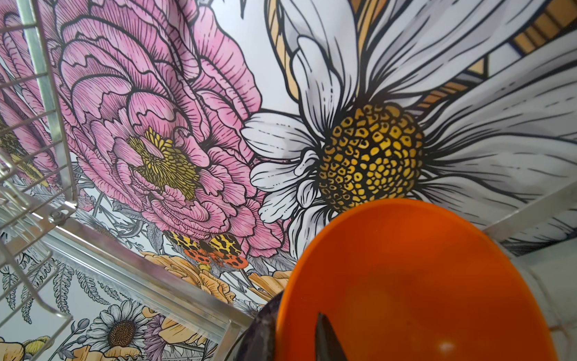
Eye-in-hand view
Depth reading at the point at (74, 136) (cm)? ~30.5 centimetres
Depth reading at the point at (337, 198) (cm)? ~21.3 centimetres
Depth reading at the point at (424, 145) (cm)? ~15.7 centimetres
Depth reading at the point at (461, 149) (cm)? ~15.0 centimetres
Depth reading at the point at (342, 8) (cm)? ~13.0 centimetres
